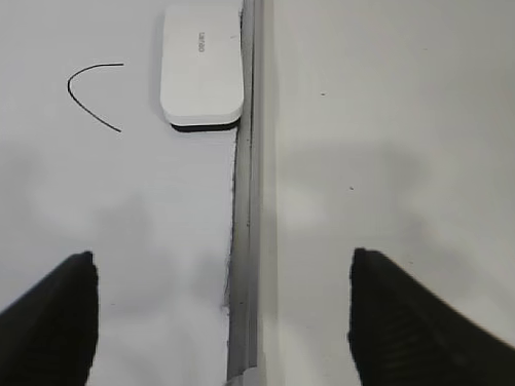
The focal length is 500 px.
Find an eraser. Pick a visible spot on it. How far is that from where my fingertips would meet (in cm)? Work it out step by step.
Where the fingertips would meet: pixel (221, 283), depth ≈ 12.1 cm
Eraser: pixel (199, 64), depth ≈ 40.7 cm
Ahead = object depth − fingertip depth = 40.7 − 12.1 = 28.6 cm
Right of the fingertips ≈ -2.0 cm
Down from the fingertips ≈ -11.8 cm
Total distance = √(ahead² + right² + down²) = √(28.6² + (-2.0)² + (-11.8)²) = 31.0 cm
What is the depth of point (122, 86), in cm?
42.7
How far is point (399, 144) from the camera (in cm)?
40.3
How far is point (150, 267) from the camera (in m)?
0.333
